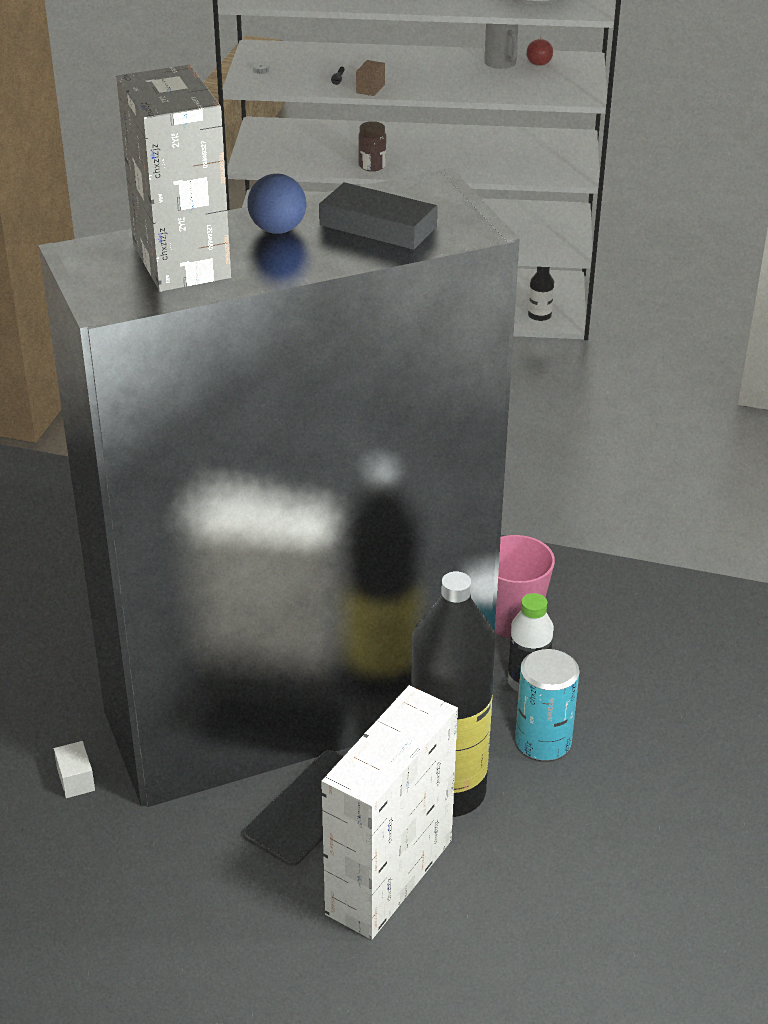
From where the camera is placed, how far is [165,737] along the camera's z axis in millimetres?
1805

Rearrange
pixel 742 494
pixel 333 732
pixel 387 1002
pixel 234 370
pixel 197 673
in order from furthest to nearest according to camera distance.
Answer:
pixel 742 494 > pixel 333 732 > pixel 197 673 > pixel 387 1002 > pixel 234 370

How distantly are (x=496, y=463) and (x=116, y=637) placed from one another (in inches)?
17.27

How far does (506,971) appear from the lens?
5.543 ft

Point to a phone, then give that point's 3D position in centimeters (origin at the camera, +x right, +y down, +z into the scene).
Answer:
[294, 815], at (-10.0, 33.8, 184.0)

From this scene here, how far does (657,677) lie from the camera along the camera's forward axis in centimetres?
202.6

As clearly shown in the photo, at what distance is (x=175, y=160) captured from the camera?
144.4 cm

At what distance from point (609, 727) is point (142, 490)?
2.224 feet

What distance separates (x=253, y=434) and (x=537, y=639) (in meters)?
0.51

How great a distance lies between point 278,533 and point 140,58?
3794 millimetres

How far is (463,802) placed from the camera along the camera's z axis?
1.84 meters

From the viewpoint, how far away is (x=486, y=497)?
177.9cm

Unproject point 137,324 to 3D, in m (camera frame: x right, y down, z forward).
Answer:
(-0.221, -0.168, 1.483)

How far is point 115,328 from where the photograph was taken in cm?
147.7

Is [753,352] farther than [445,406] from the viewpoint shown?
Yes

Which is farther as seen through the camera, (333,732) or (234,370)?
(333,732)

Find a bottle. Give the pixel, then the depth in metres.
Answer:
(459, 680), 1.718 metres

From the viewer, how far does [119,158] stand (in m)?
4.61

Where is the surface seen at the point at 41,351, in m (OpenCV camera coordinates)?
(-0.725, -0.340, 3.501)
